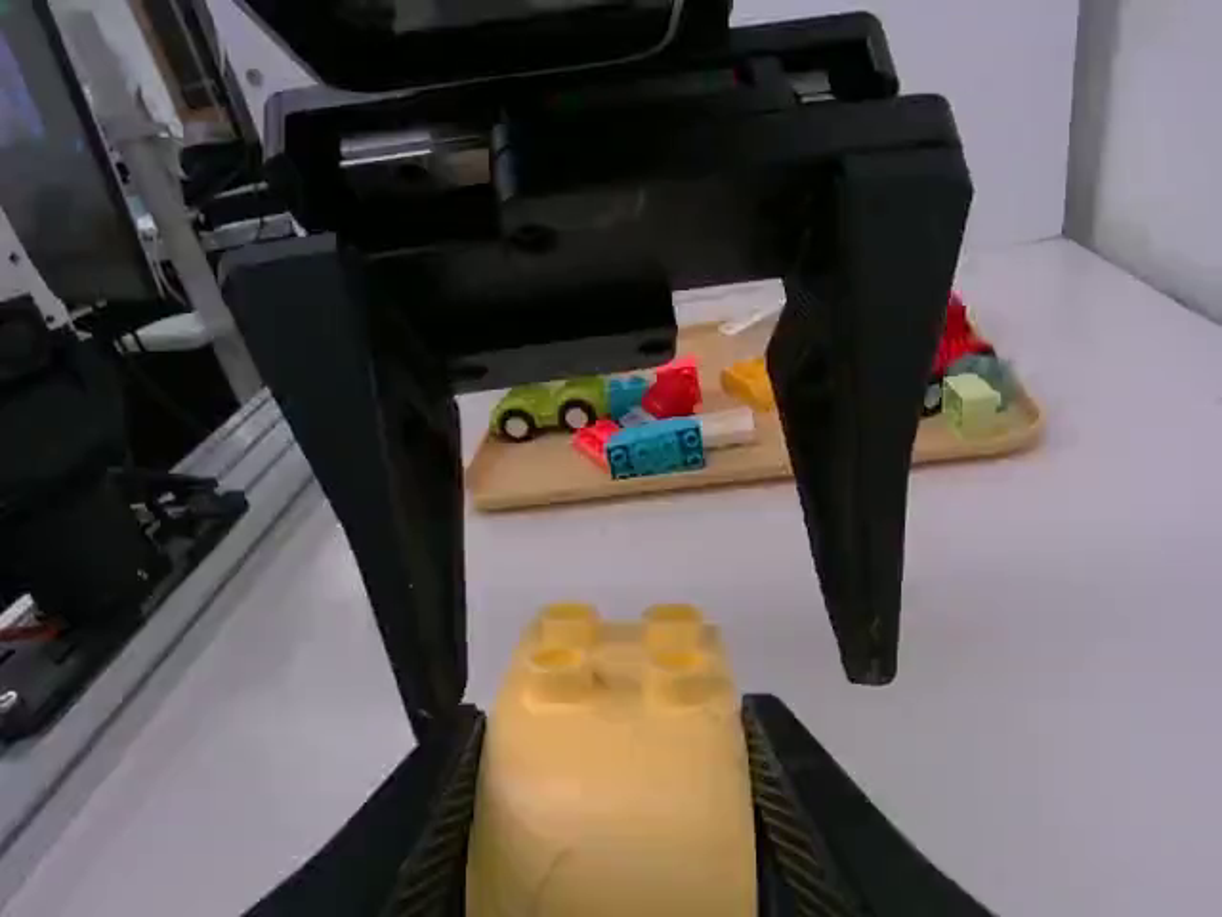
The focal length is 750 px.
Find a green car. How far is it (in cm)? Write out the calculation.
Location: (569, 405)
Endpoints: (491, 419), (606, 397)
Span in pixels = √((606 − 491)² + (419 − 397)²) = 117 px
Actual span ≈ 9.0 cm
Depth = focal length × actual span / span in pixels = 750 × 9.0 / 117 = 57.7 cm
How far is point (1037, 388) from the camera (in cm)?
49.9
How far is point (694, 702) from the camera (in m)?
0.093
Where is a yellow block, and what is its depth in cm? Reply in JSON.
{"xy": [613, 803], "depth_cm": 8.3}
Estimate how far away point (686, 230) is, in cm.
12.5
